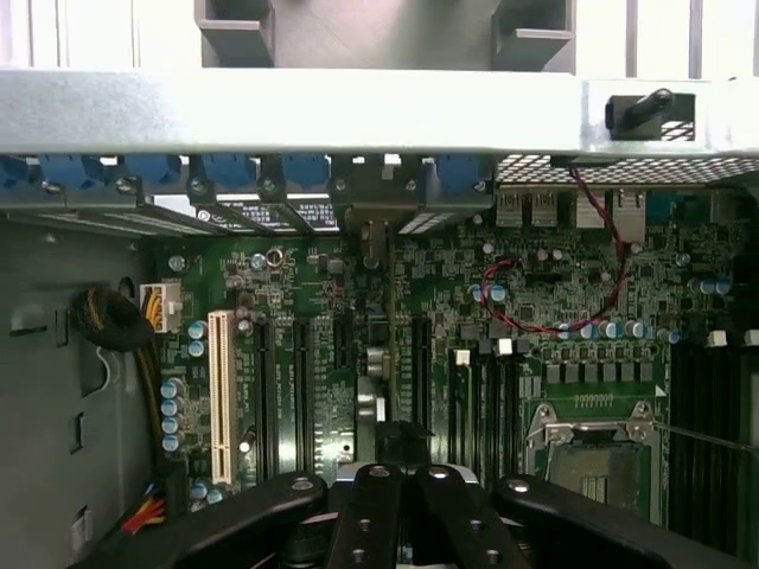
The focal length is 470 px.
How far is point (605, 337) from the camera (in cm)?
25.0
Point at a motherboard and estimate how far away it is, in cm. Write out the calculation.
Location: (301, 332)
Endpoints: (161, 357), (671, 357)
Span in the image = 671 − 161 = 510 px
Real span ≈ 27.3 cm
Distance from the camera = focal length × real span / span in the image = 470 × 27.3 / 510 = 25.2 cm
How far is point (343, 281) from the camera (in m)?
0.24
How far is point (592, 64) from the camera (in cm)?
27.0
